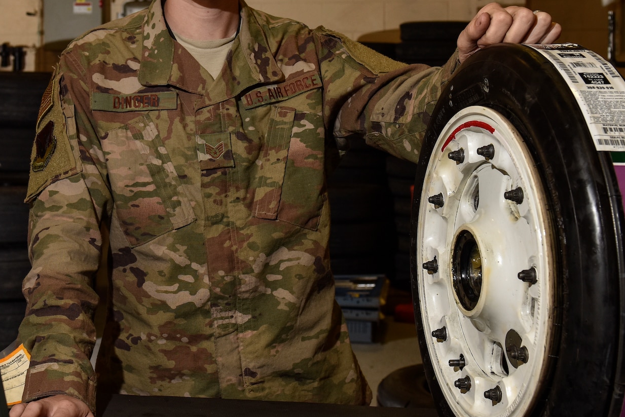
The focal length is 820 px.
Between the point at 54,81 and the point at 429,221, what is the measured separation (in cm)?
76

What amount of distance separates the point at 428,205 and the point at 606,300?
0.34m

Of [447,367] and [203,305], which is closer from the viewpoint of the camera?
[447,367]

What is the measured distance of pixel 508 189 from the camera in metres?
0.87

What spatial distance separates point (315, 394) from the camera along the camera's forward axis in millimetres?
1552

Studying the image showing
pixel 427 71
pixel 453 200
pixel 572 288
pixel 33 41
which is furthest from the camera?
pixel 33 41

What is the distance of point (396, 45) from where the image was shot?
4211 millimetres

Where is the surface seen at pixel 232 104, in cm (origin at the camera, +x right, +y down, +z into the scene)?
(-15, -19, 148)

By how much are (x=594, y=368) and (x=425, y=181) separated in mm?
367

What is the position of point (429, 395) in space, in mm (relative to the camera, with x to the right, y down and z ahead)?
(357, 573, 2583)

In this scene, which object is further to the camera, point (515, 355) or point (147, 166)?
point (147, 166)

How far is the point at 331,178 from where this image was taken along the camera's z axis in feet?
14.4

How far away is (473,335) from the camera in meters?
0.97

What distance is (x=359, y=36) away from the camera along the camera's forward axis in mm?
5023

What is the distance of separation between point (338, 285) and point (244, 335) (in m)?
2.13

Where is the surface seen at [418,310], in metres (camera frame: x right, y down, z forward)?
(0.14, 0.13, 1.07)

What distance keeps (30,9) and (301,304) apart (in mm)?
4373

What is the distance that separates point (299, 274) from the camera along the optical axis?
151 centimetres

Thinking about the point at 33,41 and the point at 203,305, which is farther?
the point at 33,41

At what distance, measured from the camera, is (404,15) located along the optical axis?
499cm

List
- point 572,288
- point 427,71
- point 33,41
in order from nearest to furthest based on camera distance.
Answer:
point 572,288, point 427,71, point 33,41

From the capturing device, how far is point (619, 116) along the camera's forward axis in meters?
0.78

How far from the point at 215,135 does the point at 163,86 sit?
0.13 metres
